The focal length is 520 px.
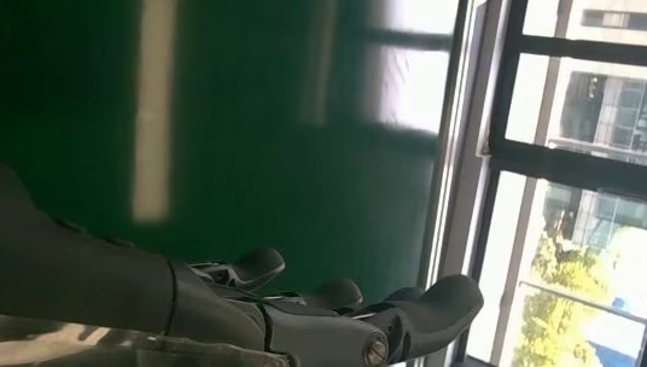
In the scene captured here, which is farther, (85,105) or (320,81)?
(320,81)

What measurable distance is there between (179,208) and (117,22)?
136 millimetres

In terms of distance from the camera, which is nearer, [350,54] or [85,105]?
[85,105]

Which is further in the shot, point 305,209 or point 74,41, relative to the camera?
point 305,209

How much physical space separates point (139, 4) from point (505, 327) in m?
2.842

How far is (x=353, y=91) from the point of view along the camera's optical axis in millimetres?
519

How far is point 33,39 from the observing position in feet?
0.911

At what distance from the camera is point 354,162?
548mm

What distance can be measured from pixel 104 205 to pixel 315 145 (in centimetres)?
20.9

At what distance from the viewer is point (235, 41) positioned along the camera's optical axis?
0.384m

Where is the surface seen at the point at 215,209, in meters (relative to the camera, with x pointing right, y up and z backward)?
(-0.083, -0.020, -0.408)

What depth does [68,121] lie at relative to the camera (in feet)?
0.995

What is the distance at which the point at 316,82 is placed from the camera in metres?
0.470

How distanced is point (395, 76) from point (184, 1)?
0.289m

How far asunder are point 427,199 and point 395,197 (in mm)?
97

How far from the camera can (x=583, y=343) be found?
2557mm

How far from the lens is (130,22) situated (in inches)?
12.48

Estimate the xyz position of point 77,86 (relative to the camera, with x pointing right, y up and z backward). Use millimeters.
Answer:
(-142, 57, -302)

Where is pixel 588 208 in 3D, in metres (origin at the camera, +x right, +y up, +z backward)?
(1.299, -0.121, -2.502)

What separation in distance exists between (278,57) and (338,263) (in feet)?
0.804

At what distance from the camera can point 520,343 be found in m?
2.743
